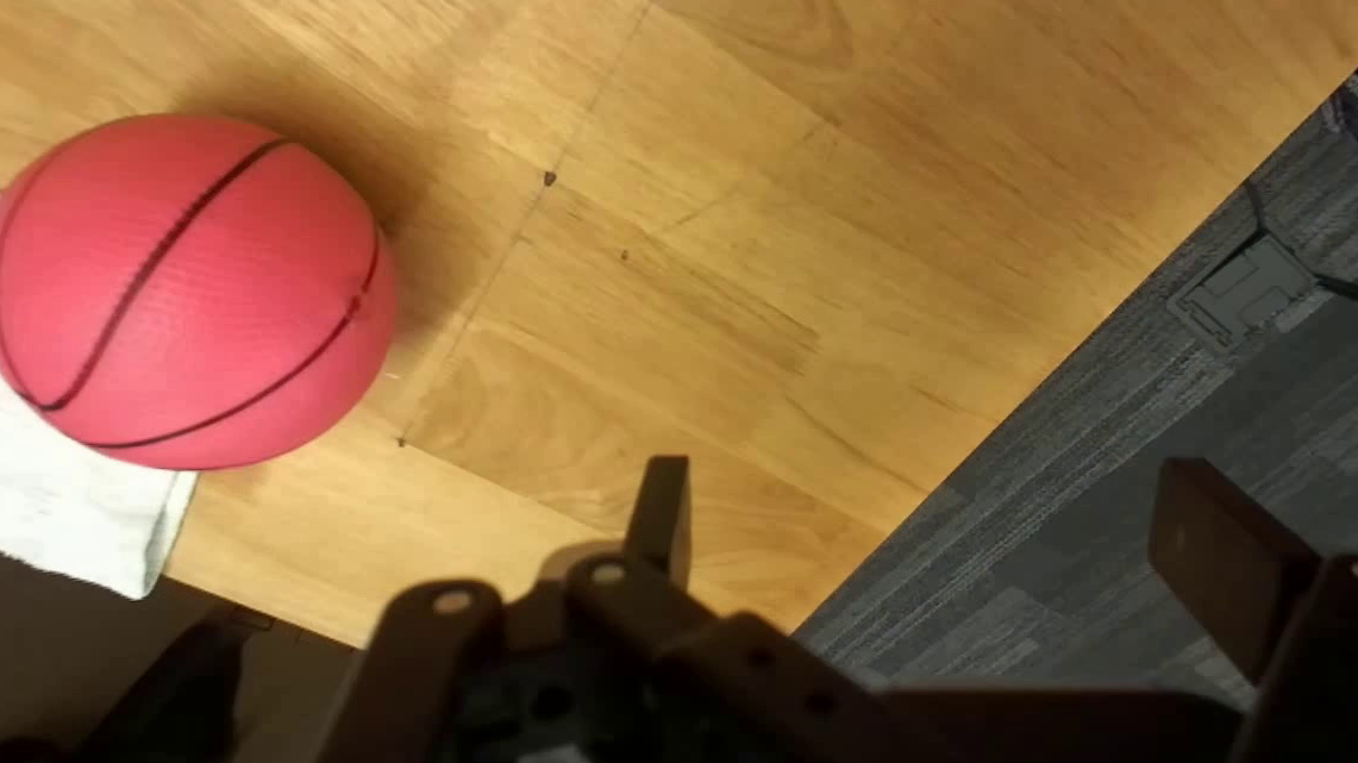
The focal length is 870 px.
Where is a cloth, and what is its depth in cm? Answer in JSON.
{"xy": [79, 506], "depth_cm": 40.6}
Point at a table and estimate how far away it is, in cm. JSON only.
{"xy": [733, 231], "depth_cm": 35.2}
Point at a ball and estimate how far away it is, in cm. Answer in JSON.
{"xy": [193, 289], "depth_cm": 24.6}
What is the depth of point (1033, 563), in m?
1.731
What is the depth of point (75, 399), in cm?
24.8
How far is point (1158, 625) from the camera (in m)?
1.843
